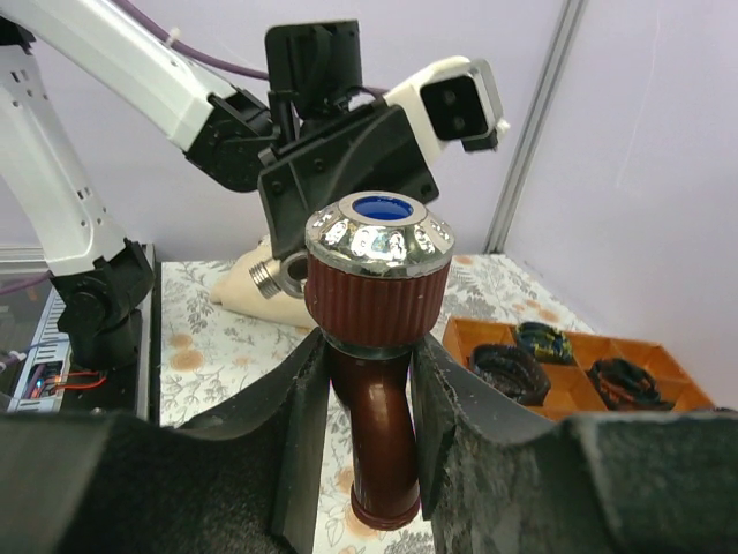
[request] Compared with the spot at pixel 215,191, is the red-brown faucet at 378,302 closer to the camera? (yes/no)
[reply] yes
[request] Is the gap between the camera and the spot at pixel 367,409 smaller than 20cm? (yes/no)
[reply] yes
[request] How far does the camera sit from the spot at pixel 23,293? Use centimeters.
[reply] approximately 63.9cm
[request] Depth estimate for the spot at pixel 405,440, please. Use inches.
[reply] approximately 4.5in
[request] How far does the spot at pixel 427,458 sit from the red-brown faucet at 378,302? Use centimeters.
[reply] approximately 3.6cm
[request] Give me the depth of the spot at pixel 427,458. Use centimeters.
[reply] approximately 8.7cm
